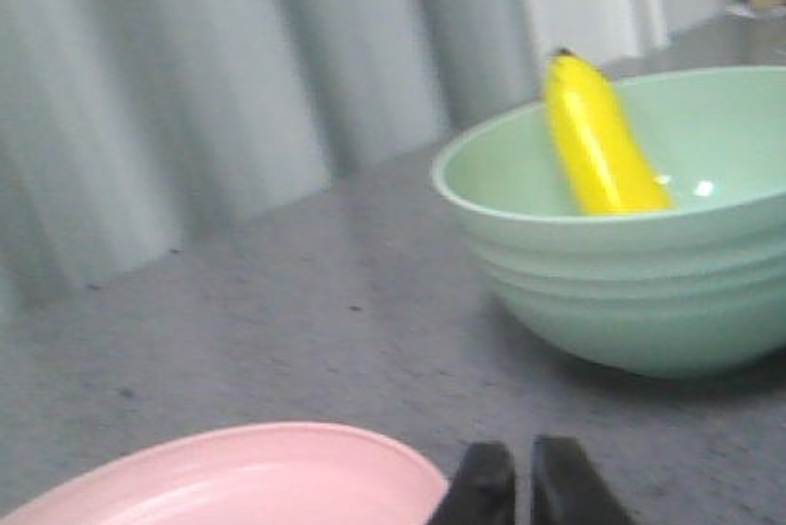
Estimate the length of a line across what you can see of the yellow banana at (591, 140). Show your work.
True size ≈ 3.7 cm
Opposite edges: (559, 157), (626, 123)
Apparent size = √((626 − 559)² + (157 − 123)²) = 75 px
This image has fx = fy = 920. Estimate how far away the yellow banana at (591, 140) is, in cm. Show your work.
Depth = focal length × true size / apparent size = 920 × 3.7 / 75 = 45.4 cm
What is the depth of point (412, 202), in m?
0.684
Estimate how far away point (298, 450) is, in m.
0.363
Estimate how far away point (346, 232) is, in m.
0.649
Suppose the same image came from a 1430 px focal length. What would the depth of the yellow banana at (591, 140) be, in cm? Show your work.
Depth = focal length × true size / apparent size = 1430 × 3.7 / 75 = 70.5 cm
